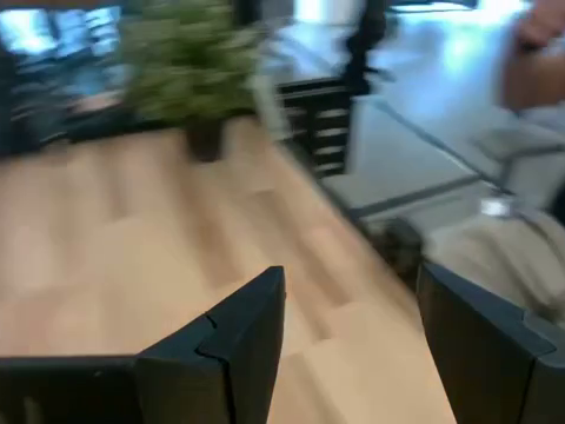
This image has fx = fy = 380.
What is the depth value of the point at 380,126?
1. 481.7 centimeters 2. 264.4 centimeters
2
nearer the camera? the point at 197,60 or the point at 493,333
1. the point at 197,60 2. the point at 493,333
2
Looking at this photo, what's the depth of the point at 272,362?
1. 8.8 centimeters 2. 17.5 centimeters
1
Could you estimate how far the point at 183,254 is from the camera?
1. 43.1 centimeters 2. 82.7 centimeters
1
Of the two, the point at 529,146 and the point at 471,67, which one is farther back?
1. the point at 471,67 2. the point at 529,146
1
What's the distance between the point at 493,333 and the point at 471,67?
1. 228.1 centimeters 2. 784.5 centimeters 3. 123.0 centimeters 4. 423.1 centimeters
4
